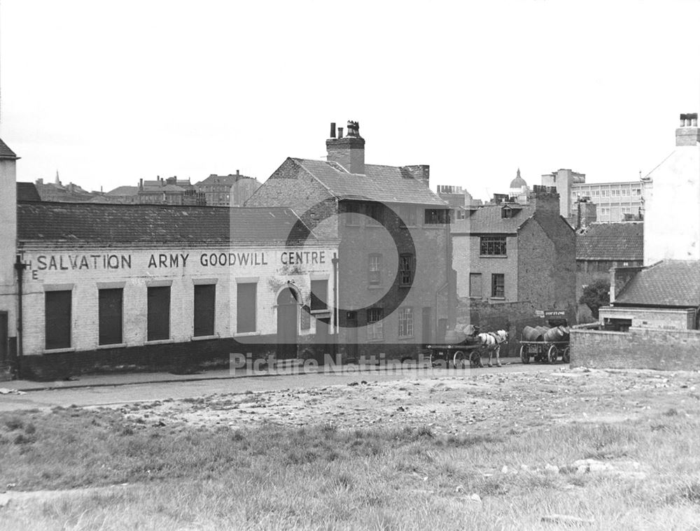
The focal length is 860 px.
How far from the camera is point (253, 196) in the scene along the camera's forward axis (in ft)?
136

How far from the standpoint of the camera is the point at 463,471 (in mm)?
15125

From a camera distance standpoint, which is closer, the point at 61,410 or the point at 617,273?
the point at 61,410

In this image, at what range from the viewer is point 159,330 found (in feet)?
103

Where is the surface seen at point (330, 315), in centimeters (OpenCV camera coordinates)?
(-86, 213, 3684)

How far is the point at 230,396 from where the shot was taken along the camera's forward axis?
82.1 feet

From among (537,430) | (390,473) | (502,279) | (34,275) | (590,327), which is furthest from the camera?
(502,279)

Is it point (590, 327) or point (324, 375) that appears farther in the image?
point (590, 327)

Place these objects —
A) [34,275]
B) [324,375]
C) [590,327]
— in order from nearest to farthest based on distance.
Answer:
[34,275] < [324,375] < [590,327]

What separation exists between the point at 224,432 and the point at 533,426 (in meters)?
7.20

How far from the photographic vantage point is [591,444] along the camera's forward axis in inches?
663

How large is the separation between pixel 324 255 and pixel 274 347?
4765 millimetres

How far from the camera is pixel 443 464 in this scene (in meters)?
15.6

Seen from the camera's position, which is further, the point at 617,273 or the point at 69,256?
the point at 617,273

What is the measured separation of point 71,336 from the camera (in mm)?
28828

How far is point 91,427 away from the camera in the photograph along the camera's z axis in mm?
18859

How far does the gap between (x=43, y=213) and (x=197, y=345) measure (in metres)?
7.36

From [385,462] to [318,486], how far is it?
2468 mm

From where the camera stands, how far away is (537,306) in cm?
5469

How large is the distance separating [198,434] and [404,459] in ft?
15.9

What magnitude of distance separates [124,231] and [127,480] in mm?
17236

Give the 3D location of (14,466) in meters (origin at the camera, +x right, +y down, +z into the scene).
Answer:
(-5.97, 3.57, 15.28)

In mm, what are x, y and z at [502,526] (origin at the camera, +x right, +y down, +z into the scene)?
(1897, 3239, 10664)
